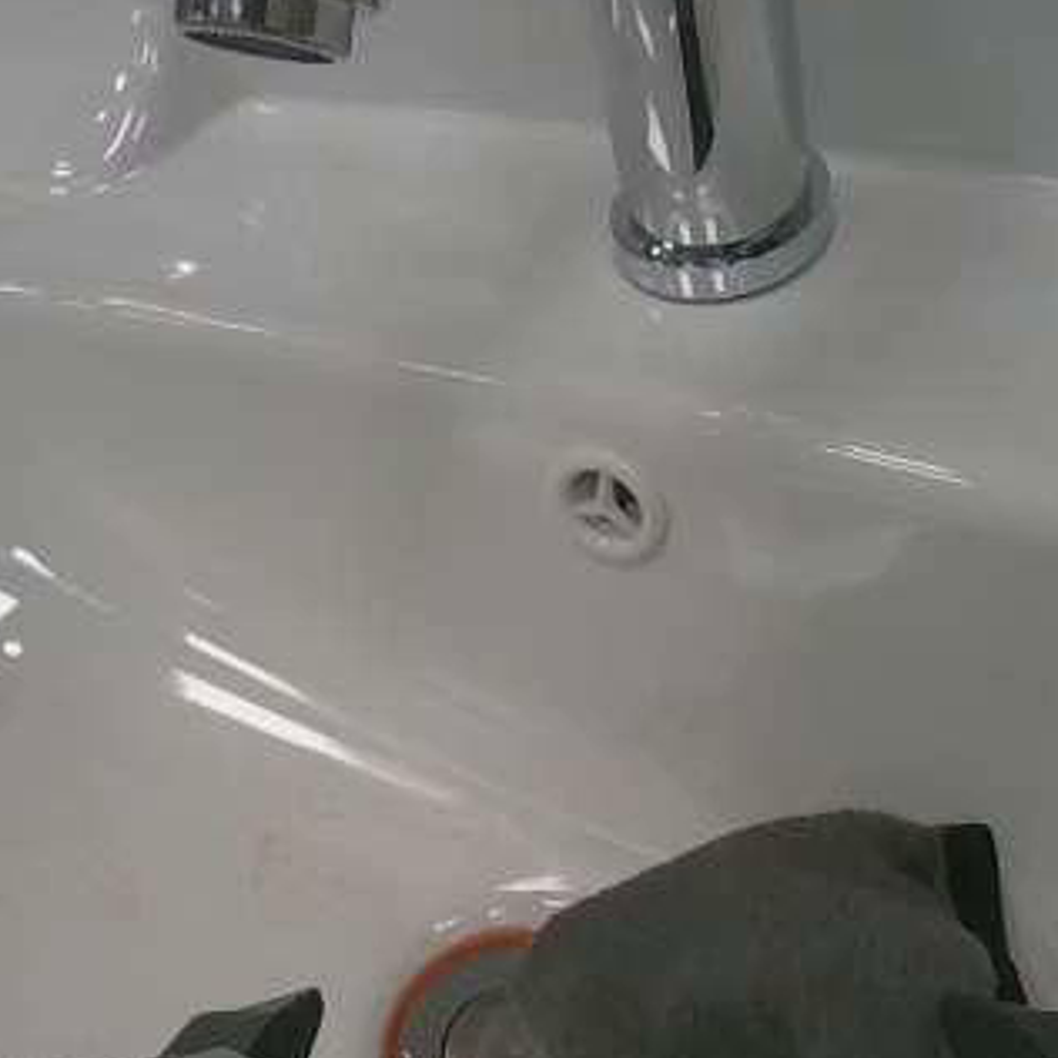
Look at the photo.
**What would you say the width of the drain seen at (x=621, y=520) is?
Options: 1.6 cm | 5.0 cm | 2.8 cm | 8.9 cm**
2.8 cm

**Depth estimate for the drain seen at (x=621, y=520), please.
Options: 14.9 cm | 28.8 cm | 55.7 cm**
28.8 cm

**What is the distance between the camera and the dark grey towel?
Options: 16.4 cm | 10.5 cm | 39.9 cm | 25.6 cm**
25.6 cm

